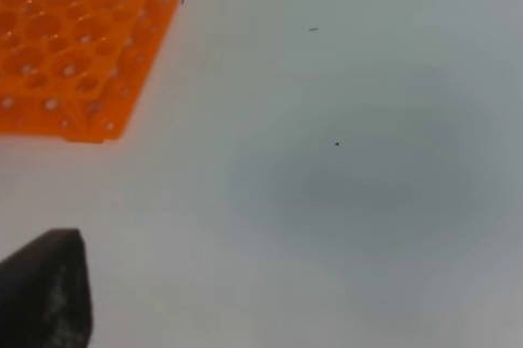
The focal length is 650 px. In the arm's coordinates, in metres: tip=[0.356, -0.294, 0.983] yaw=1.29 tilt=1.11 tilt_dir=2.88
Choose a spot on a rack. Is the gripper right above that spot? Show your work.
Rack: at (57, 49)
Where the gripper would land: below the picture
Gap right in the picture ≈ -0.200 m
Gap up in the picture ≈ 0.293 m
Picture right, in the arm's axes = (cos(yaw), sin(yaw)) = (cos(1.29), sin(1.29)) = (0.277, 0.961)
Picture up, in the arm's axes = (-sin(yaw), cos(yaw)) = (-0.961, 0.277)
Move = gap right · picture right + gap up · picture up = -0.200 · (0.277, 0.961) + 0.293 · (-0.961, 0.277) = (-0.337, -0.111) m
New position = tip + move = (0.356, -0.294) + (-0.337, -0.111) = (0.019, -0.405) m
Length of the move = √((-0.337)² + (-0.111)²) = 0.355 m
Lined up (within 0.02 m)? 0.355 ≥ 0.02, so no
